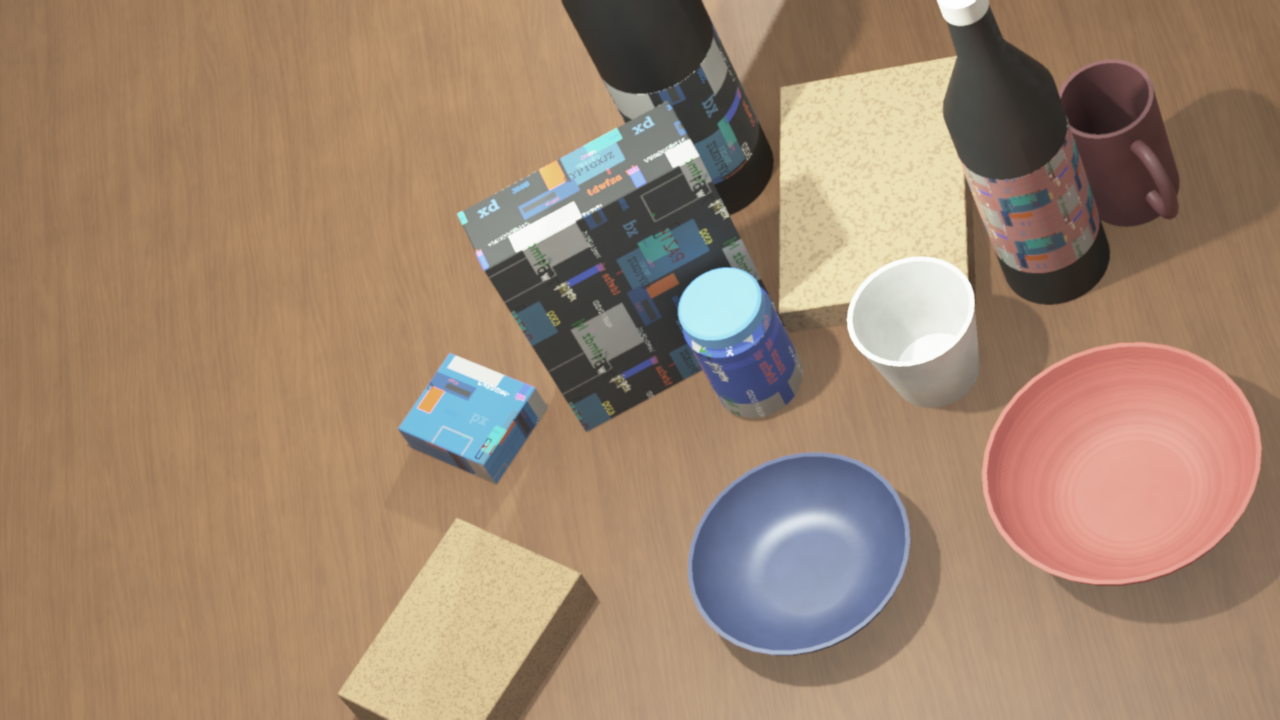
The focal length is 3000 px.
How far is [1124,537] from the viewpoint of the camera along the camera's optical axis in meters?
1.961

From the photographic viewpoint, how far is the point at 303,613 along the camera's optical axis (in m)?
2.142

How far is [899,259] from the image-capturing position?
211.1 centimetres

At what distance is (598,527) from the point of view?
2.102 meters

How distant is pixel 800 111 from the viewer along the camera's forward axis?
221.3cm

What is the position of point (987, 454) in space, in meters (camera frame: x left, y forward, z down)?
(-0.230, 1.980, 0.062)

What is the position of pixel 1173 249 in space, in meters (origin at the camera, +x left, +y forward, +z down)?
(-0.370, 2.076, -0.077)

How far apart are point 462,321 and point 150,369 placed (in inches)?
10.17

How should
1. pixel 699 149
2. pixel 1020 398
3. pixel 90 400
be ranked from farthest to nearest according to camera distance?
pixel 90 400
pixel 699 149
pixel 1020 398

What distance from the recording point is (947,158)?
7.041 feet

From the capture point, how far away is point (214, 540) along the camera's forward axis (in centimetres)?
220.3

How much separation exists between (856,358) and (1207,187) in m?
0.272

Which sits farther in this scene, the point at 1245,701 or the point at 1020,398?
the point at 1020,398

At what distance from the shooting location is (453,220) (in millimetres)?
2298

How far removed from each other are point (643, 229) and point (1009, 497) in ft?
0.992

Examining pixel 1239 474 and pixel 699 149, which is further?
pixel 699 149

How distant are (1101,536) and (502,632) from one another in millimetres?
408
